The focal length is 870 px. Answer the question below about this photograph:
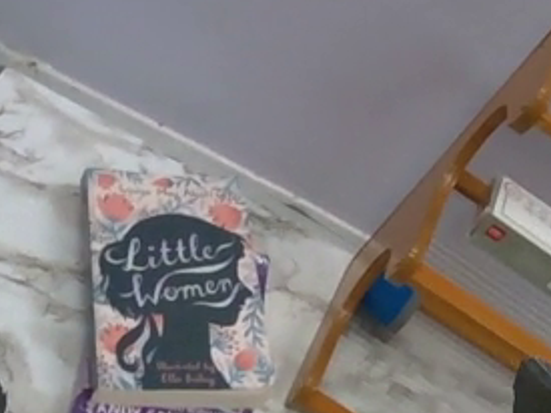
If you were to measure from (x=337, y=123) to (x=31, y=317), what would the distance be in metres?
0.315

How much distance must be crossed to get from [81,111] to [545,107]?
0.426 meters

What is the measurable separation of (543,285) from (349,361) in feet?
0.599

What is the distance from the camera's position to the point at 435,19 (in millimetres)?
691

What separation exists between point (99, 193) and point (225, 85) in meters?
0.167

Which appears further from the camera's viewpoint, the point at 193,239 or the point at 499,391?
the point at 499,391

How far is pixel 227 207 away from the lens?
717mm

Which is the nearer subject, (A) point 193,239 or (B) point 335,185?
(A) point 193,239

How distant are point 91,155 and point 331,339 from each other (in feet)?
0.868

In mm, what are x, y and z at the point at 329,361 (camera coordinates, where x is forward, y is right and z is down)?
(736, 47, 133)

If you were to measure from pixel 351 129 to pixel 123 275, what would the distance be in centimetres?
25.6

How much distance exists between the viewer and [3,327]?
2.068 ft

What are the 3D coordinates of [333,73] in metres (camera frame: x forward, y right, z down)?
(0.750, 0.050, -0.112)

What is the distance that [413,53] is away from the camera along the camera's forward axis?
0.716 metres

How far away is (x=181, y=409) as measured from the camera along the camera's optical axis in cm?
61.9

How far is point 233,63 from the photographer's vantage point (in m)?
0.769

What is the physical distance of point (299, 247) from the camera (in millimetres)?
806

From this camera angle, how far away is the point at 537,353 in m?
0.618

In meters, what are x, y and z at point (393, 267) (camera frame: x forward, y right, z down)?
(0.617, 0.085, 0.044)

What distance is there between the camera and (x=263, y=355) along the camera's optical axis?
25.10 inches
